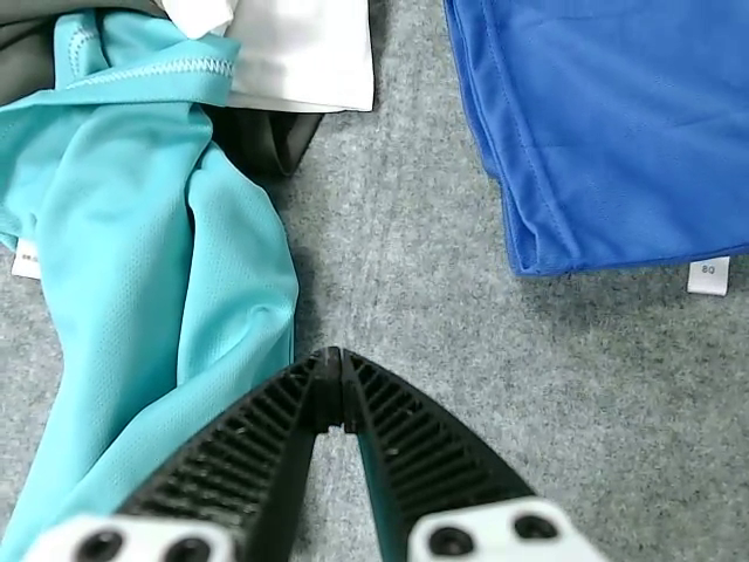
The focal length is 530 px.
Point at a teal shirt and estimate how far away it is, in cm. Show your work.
Position in the image: (170, 280)
Edges: (42, 286), (296, 286)
Size in the image = 296 − 42 = 254 px
Actual size ≈ 10.1 cm
Distance = focal length × actual size / size in the image = 530 × 10.1 / 254 = 21.1 cm
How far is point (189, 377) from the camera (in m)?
0.213
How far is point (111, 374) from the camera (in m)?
0.200
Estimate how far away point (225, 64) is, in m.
0.215
